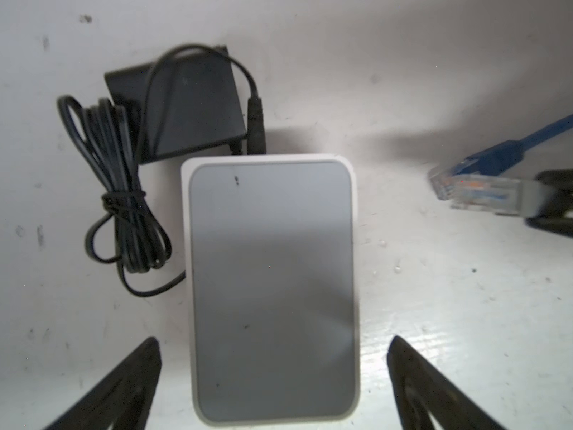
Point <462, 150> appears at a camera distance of 0.135 metres.
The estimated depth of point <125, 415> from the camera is 0.077 metres.
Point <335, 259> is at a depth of 0.100 metres.
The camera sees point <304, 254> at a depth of 0.099 metres.
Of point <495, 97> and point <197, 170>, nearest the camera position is point <197, 170>.
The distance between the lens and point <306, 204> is 0.098 metres.
